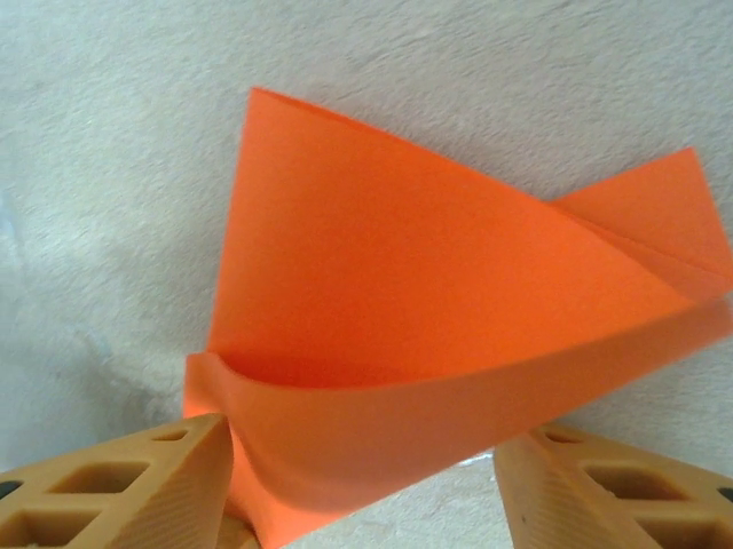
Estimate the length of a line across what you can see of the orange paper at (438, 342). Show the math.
Real span ~ 8.1 cm
Edges: (215, 311), (648, 372)
Span in the image = sqrt((648 - 215)**2 + (372 - 311)**2) = 437 px
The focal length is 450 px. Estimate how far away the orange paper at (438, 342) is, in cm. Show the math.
Distance = focal length * real span / span in the image = 450 * 8.1 / 437 = 8.3 cm
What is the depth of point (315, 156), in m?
0.076
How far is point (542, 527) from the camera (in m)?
0.074
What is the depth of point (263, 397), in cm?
9.3
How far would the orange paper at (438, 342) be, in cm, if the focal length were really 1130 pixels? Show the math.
Distance = focal length * real span / span in the image = 1130 * 8.1 / 437 = 20.9 cm
